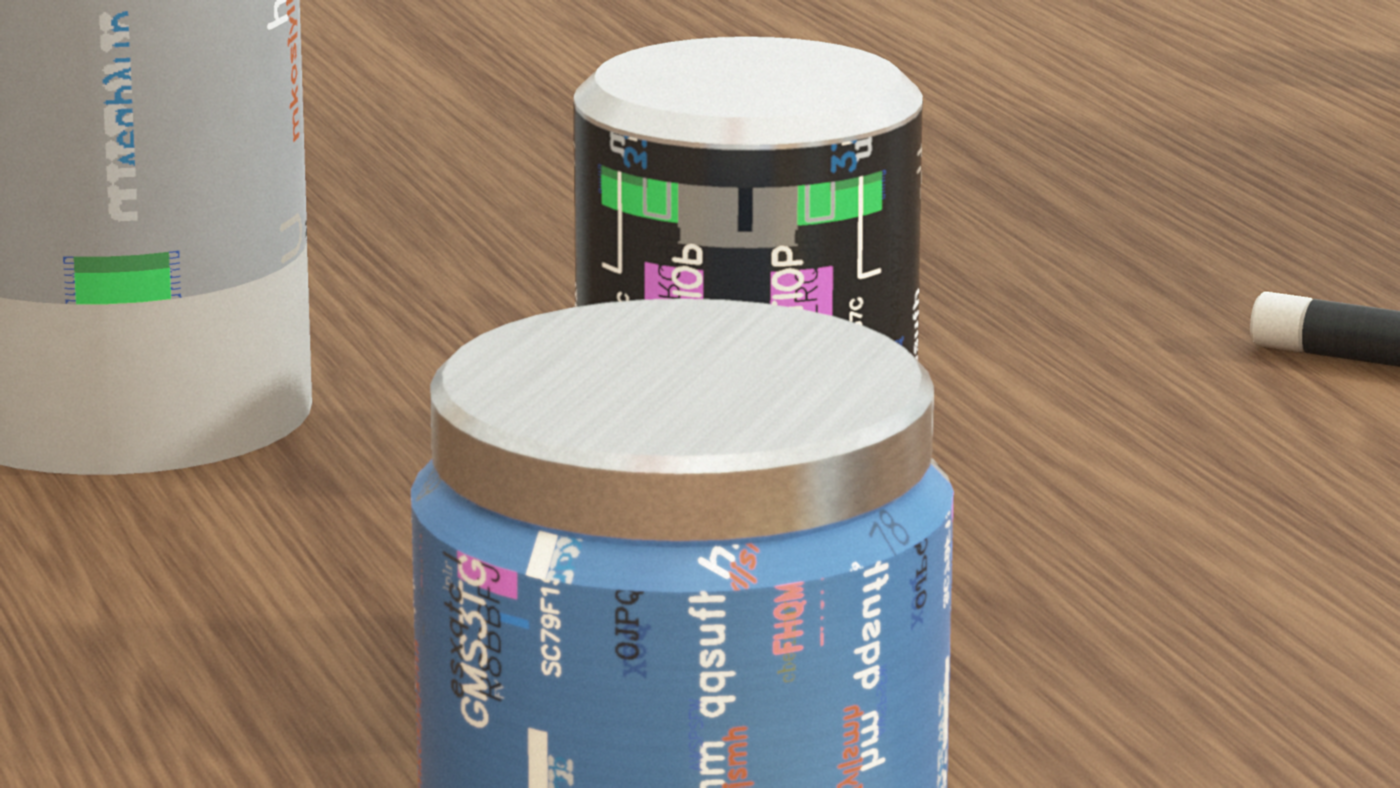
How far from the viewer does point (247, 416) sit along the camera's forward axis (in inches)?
37.56

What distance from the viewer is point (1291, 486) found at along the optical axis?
3.073ft

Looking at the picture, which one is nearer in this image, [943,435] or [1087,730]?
[1087,730]

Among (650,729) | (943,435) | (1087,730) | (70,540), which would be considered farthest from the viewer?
(943,435)

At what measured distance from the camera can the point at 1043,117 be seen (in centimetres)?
122.2

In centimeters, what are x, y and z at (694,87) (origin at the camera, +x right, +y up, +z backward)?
(-0.1, 5.7, -79.0)

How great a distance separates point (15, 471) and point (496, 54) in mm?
375

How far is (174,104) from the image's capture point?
92.0 cm

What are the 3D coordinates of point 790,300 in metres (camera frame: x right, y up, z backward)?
(0.017, 0.017, -0.779)

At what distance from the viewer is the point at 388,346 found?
1028 mm

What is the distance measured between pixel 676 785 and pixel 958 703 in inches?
7.04

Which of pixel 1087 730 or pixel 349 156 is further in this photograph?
pixel 349 156

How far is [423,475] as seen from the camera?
0.69m

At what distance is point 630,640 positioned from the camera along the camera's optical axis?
64.6 cm

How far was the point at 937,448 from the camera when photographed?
960 mm

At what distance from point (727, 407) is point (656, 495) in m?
0.03

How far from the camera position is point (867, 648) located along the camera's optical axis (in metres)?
0.66

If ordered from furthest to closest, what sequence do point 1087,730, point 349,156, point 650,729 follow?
point 349,156 → point 1087,730 → point 650,729

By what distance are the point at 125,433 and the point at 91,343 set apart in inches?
0.88

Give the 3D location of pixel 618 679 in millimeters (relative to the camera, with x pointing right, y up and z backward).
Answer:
(-13, -44, -649)

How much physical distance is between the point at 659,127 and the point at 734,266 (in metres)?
0.03

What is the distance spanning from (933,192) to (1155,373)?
0.16 m
